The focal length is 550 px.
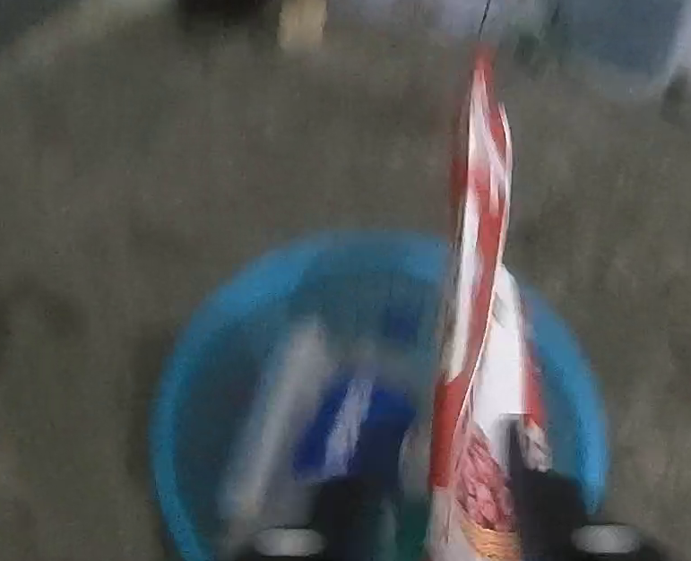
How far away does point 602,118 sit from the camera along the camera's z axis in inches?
33.45

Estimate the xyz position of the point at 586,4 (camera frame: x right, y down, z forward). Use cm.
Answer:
(41.5, -51.0, 84.7)

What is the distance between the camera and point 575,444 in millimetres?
324

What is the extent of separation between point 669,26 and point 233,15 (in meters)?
0.799

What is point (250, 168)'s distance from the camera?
29.09 inches

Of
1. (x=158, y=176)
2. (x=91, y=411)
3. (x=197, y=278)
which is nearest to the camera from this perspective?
(x=91, y=411)

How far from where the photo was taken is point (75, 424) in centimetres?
52.7

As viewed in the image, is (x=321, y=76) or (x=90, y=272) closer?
(x=90, y=272)

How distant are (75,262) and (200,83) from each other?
0.374 metres

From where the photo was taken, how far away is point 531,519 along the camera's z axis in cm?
8.9

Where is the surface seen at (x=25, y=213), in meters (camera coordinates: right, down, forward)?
(-0.461, -0.097, 0.692)

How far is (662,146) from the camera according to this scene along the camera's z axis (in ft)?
2.699

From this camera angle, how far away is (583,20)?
34.09 inches

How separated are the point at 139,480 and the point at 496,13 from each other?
0.910 m

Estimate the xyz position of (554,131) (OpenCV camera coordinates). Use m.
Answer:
(0.326, -0.243, 0.818)

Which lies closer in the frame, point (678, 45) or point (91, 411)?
point (91, 411)

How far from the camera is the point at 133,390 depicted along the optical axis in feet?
1.809

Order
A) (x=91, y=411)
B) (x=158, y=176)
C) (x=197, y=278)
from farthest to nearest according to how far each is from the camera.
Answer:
(x=158, y=176) → (x=197, y=278) → (x=91, y=411)

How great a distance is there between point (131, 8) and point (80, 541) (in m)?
1.022

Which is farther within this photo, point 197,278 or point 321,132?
point 321,132

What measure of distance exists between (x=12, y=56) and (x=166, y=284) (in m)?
0.755

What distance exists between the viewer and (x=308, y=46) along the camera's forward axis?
92.4cm

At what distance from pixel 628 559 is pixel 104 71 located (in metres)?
1.038
